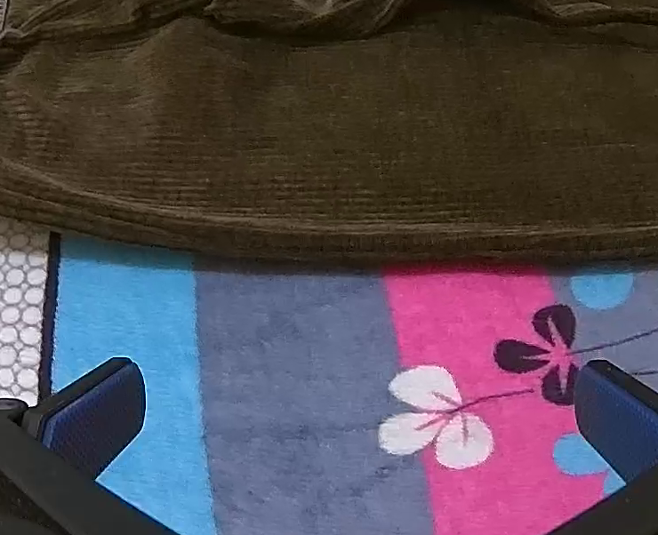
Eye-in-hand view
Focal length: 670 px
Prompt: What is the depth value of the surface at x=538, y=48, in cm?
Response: The surface at x=538, y=48 sits about 48.4 cm away.

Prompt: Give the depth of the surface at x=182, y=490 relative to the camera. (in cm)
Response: 34.4 cm.

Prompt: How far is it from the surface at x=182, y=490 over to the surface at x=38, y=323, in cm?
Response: Looks like 14.4 cm.

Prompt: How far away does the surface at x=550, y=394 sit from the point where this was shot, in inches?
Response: Its depth is about 14.2 in.

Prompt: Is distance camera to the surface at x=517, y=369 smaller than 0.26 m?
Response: No

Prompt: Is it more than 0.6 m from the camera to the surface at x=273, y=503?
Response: No

